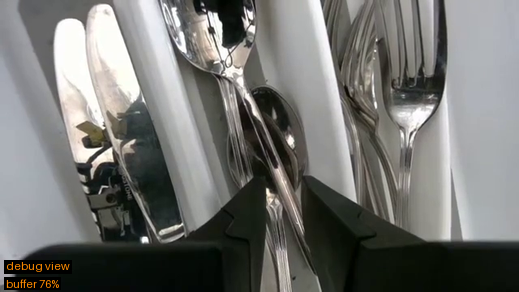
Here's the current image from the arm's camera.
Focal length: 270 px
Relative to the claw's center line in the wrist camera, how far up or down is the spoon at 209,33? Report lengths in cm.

6.0 centimeters up

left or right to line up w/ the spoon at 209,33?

left

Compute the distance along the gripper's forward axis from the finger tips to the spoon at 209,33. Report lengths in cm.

1.6 centimeters

